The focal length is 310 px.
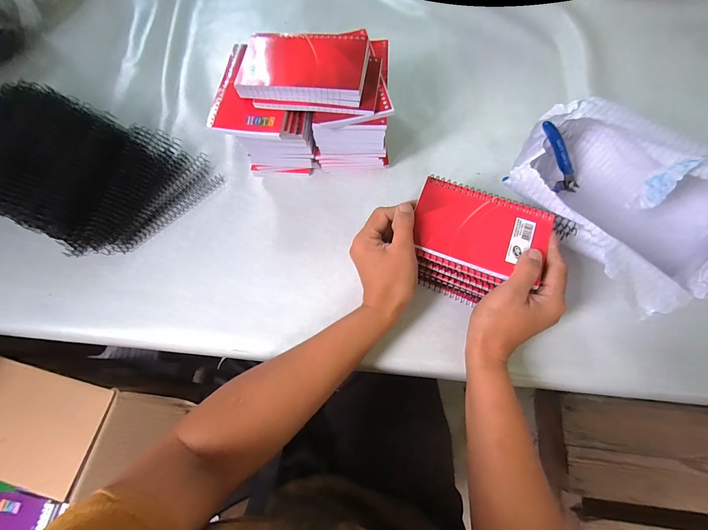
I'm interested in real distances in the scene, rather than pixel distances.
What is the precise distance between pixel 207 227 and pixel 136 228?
90 millimetres

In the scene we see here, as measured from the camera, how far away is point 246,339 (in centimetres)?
36.4

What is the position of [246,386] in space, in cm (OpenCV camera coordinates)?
(-9.5, 10.8, 27.9)

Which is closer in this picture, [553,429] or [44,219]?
[44,219]

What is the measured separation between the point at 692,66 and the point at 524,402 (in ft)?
3.173

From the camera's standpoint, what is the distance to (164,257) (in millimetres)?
395

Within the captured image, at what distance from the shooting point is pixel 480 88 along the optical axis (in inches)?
18.50

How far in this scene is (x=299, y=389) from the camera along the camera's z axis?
0.275m

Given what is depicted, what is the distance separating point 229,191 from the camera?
422 mm

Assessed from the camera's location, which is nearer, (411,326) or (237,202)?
(411,326)

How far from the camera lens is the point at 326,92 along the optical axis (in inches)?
12.66

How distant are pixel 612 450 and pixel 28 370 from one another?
4.262 ft

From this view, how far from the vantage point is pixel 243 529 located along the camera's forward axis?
24.8 centimetres

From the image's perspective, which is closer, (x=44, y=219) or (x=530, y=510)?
(x=530, y=510)

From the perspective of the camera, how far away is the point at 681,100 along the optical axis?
434 mm

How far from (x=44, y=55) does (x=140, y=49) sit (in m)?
0.167

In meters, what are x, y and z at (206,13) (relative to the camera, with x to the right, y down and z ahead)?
(-0.253, -0.431, 0.538)

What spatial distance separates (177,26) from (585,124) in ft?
2.132

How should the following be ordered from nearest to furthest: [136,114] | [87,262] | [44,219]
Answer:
[44,219] < [87,262] < [136,114]

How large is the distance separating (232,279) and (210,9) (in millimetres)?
499

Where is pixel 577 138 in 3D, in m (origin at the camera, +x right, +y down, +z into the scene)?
(0.274, -0.156, 0.386)

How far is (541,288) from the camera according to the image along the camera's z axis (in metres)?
0.289

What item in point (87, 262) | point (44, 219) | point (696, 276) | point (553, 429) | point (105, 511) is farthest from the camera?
point (553, 429)
